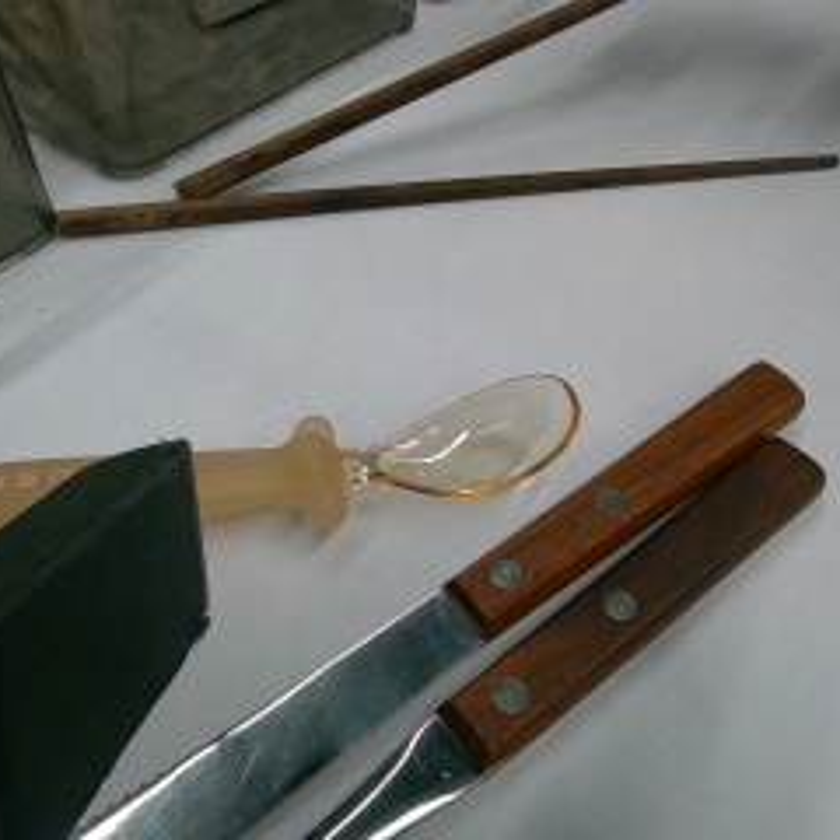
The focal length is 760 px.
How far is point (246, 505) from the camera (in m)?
0.148
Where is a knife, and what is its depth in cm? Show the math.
Position in the image: (551, 670)
Opposite edges: (543, 627), (591, 687)
Size in the image = √((591 − 543)² + (687 − 627)²) = 77 px
Physical size ≈ 1.3 cm
Distance from the camera = focal length × physical size / size in the image = 760 × 1.3 / 77 = 12.8 cm
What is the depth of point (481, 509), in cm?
16.2
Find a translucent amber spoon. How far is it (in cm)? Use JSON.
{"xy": [484, 442], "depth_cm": 17.3}
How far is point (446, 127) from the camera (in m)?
0.261
